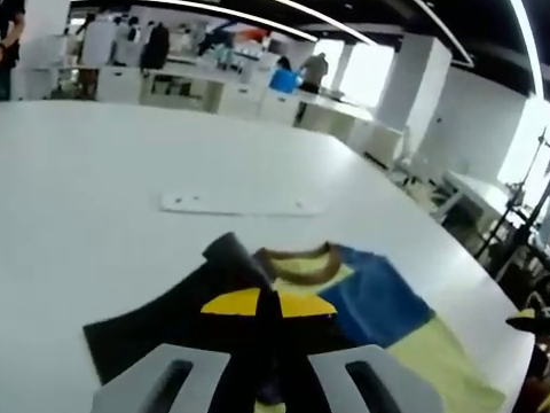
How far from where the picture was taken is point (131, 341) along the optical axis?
0.550 feet

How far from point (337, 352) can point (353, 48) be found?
6.433m

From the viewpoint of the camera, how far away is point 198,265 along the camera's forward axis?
0.956 feet

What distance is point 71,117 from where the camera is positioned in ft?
1.708

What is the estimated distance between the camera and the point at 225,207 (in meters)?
0.411

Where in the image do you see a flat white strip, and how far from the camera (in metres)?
[230, 203], 0.423 metres

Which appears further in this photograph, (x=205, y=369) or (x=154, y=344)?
(x=154, y=344)

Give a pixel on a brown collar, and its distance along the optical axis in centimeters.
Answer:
[296,264], 33.9 centimeters

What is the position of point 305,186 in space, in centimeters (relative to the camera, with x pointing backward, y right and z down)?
(-57.1, 7.2, -4.7)

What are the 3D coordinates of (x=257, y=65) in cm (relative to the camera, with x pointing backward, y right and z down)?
(-199.6, -15.8, -130.0)

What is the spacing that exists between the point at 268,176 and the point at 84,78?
2.212m

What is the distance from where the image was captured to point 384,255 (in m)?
0.426

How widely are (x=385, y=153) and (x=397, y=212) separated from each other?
2.984 metres

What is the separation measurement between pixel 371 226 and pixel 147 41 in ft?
6.698

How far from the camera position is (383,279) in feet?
1.177

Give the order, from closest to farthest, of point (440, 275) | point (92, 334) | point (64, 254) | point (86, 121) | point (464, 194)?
point (92, 334) → point (64, 254) → point (440, 275) → point (86, 121) → point (464, 194)

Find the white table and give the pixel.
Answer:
(38,216)

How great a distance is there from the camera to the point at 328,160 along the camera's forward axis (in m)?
0.794

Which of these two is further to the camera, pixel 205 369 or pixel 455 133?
pixel 455 133

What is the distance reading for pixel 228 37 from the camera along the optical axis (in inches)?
180.46
